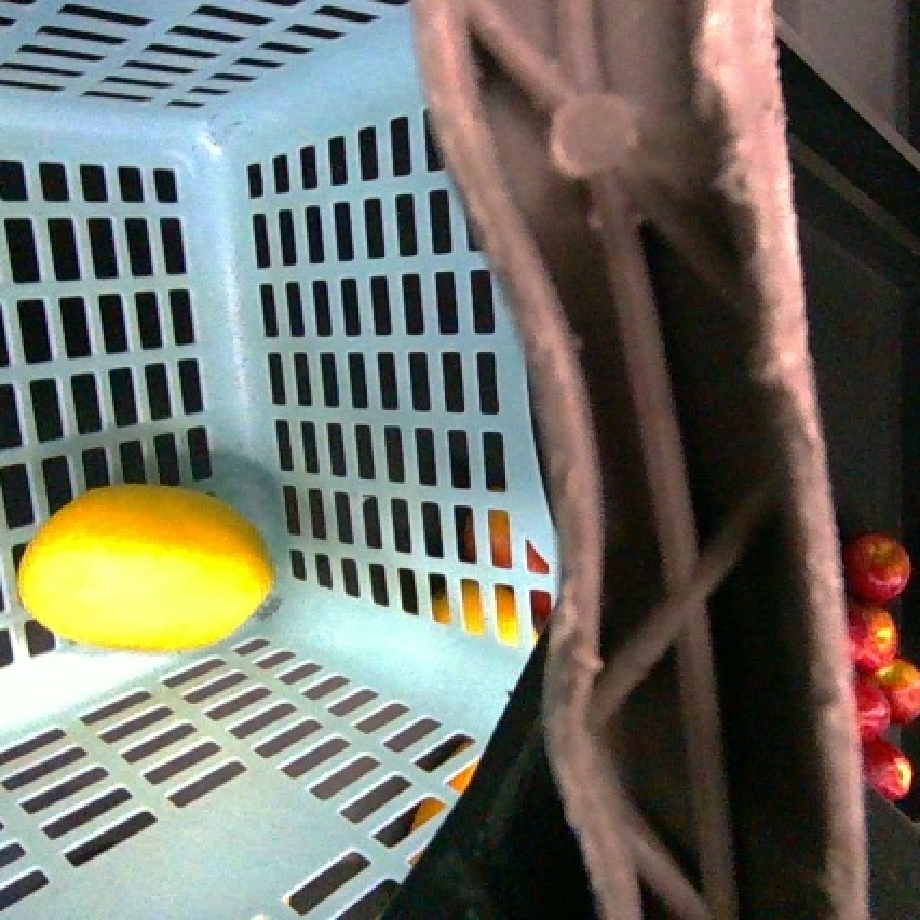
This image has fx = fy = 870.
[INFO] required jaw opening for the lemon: 2.1 inches
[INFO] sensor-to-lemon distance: 10.4 inches
